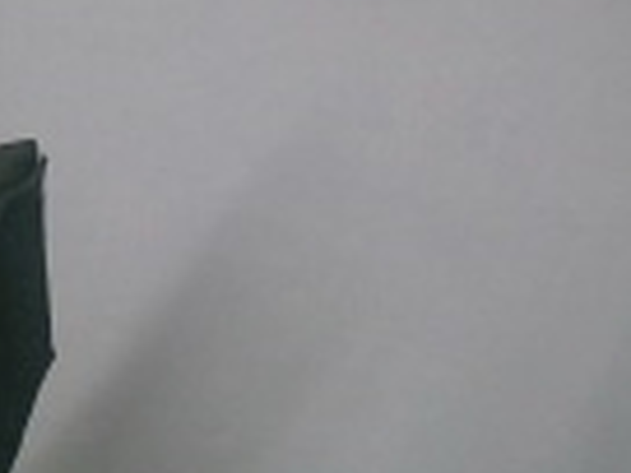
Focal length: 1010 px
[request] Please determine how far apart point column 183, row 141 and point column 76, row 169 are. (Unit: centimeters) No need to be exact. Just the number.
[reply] 2
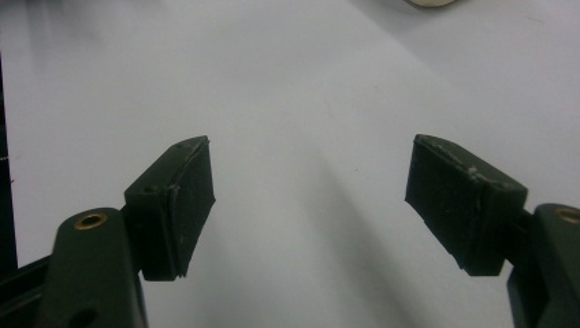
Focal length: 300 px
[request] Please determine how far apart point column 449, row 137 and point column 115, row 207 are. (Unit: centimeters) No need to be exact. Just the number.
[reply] 19
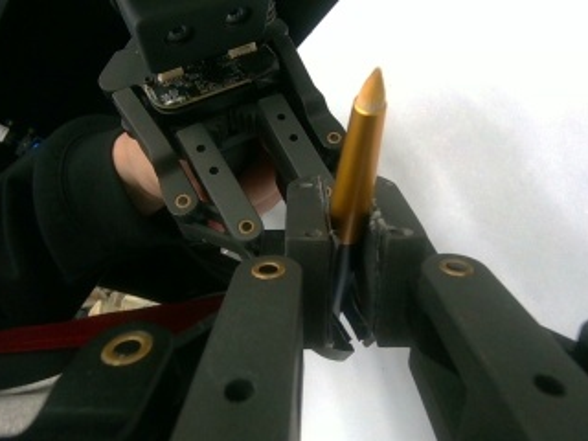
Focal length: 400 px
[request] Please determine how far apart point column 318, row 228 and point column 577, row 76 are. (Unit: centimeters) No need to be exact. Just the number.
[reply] 17
